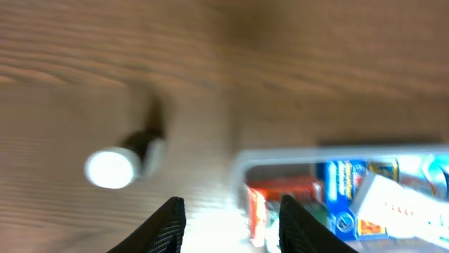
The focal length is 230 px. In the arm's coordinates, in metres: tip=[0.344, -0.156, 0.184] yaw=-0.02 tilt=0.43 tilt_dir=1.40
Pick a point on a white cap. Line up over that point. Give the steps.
White cap: at (113, 164)
Where the gripper would land: (214, 149)
Offset right in the picture ≈ -0.080 m
Offset up in the picture ≈ 0.001 m
Picture right, in the arm's axes = (cos(yaw), sin(yaw)) = (cos(-0.02), sin(-0.02)) = (1.000, -0.020)
Picture up, in the arm's axes = (-sin(yaw), cos(yaw)) = (0.020, 1.000)
Move = offset right × picture right + offset up × picture up = -0.080 × (1.000, -0.020) + 0.001 × (0.020, 1.000) = (-0.080, 0.003) m
New position = tip + move = (0.344, -0.156) + (-0.080, 0.003) = (0.264, -0.153) m
Length of the move = √((-0.080)² + 0.003²) = 0.080 m
Lined up to begin with (within 0.02 m)? 0.080 ≥ 0.02, so no
